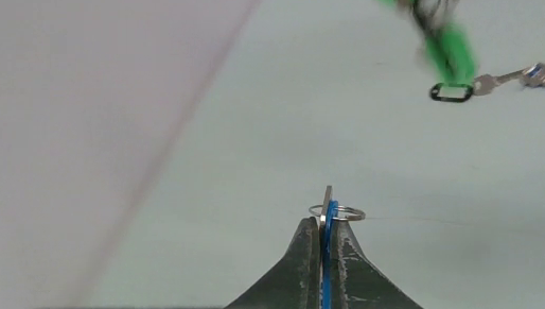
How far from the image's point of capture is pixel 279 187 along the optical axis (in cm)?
53.8

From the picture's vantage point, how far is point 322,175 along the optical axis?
50.8 centimetres

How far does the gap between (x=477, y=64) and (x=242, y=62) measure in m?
0.383

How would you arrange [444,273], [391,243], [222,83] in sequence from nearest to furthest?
1. [444,273]
2. [391,243]
3. [222,83]

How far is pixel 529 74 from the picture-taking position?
0.414m

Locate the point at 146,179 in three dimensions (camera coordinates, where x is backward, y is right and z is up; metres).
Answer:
(-0.703, -0.183, -0.038)

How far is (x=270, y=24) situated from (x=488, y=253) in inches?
20.62

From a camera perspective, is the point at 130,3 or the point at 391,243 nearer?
the point at 391,243

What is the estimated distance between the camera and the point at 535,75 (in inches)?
16.10

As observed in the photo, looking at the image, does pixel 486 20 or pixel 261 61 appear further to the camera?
pixel 261 61

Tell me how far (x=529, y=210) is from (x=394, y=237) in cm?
12.0

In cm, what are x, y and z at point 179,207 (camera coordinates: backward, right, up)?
(-63.1, -12.2, -7.2)

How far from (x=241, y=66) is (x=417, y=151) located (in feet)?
1.210

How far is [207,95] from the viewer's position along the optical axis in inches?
29.40

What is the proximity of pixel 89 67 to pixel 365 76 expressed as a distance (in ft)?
1.183

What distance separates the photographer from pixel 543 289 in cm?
31.3

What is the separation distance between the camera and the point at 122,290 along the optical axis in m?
0.608

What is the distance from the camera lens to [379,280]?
91mm

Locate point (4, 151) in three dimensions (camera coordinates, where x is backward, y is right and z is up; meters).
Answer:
(-0.578, -0.310, 0.003)

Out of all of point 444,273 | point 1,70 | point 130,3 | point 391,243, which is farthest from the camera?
point 130,3

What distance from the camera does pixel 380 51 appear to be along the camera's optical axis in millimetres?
563

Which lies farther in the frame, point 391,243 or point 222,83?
point 222,83

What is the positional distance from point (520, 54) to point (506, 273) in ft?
0.754
